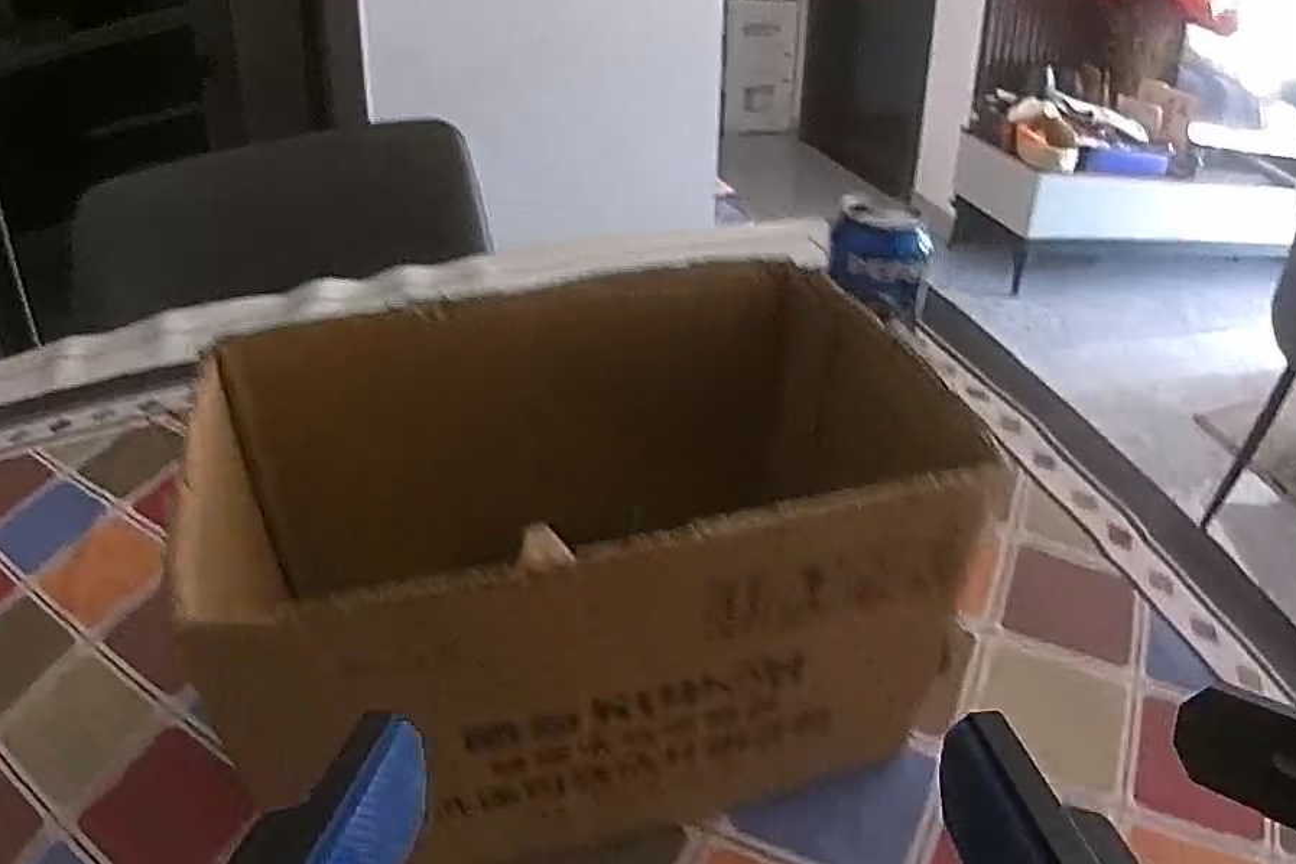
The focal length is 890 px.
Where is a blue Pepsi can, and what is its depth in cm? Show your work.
Location: (880, 252)
Edge pixels: (829, 247), (928, 271)
Span in pixels = sqrt((928 - 829)**2 + (271 - 247)**2) = 102 px
Actual span ~ 6.0 cm
Distance = focal length * actual span / span in pixels = 890 * 6.0 / 102 = 52.4 cm
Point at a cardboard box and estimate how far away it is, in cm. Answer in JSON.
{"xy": [744, 480], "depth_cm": 40.0}
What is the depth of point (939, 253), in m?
2.577
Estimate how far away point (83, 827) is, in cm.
28.3
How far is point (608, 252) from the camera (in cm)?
71.6
